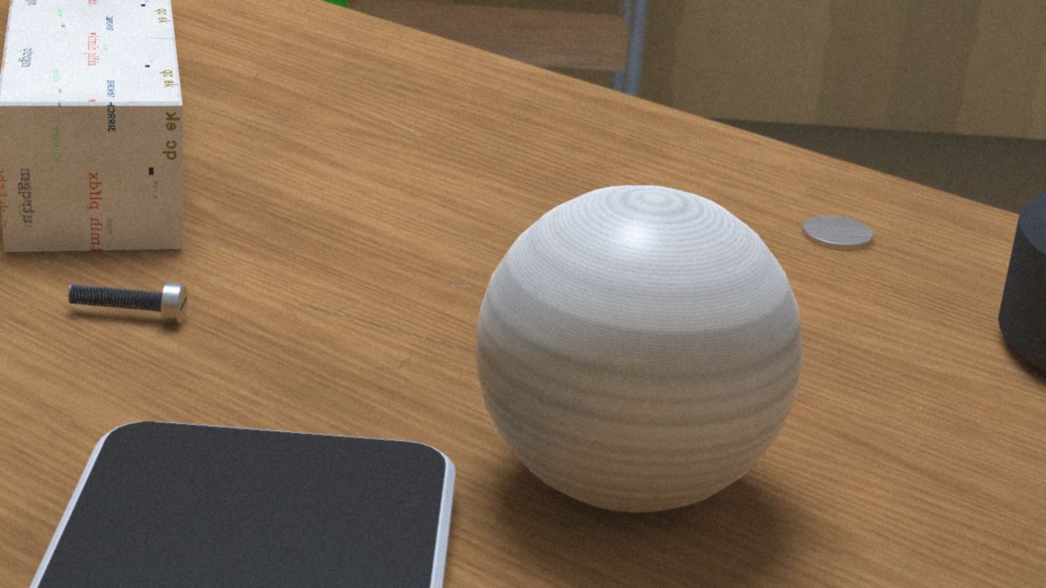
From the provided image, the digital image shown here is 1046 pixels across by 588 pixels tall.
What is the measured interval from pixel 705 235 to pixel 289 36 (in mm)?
315

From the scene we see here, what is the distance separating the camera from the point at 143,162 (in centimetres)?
46.2

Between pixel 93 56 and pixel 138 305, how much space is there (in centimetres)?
8.2

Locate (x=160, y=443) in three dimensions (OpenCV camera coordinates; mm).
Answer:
(-73, 30, 374)

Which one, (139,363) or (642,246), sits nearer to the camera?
(642,246)

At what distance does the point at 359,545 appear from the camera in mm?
347

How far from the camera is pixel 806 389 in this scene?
433mm

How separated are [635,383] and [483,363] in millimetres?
36

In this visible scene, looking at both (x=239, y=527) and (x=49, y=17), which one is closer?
(x=239, y=527)

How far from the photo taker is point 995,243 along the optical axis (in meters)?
0.518

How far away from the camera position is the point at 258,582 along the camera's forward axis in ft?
1.094

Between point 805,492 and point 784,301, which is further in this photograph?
point 805,492

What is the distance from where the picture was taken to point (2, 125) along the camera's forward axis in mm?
451

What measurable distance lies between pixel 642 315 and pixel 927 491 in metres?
0.092

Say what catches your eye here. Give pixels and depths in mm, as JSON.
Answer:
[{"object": "ball", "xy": [639, 348], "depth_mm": 341}]

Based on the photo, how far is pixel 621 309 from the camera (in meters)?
0.342

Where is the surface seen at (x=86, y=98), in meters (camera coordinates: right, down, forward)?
(-0.107, -0.048, 0.455)

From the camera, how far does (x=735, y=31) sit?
2.709 meters
